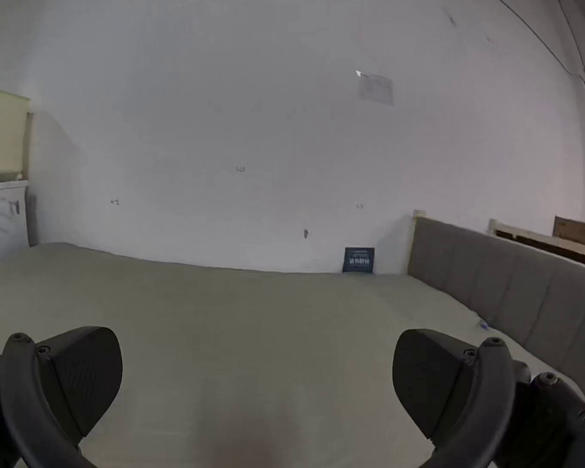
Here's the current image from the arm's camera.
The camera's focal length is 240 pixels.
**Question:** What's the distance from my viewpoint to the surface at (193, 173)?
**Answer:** It's 103.1 centimetres away.

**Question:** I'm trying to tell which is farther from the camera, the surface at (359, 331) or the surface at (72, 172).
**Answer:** The farther one is the surface at (72, 172).

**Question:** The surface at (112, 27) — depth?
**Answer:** I'd estimate 73.6 centimetres.

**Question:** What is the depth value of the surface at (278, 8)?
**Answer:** 90.1 centimetres from the camera.

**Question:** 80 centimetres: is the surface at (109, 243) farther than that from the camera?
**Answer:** yes

